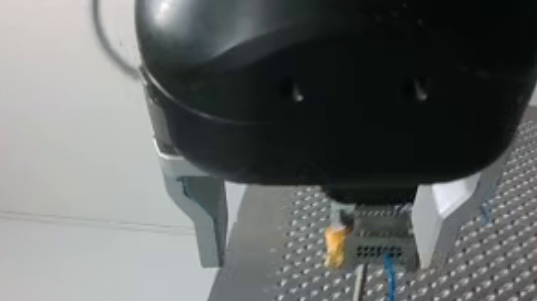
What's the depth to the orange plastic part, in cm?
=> 36.2cm.
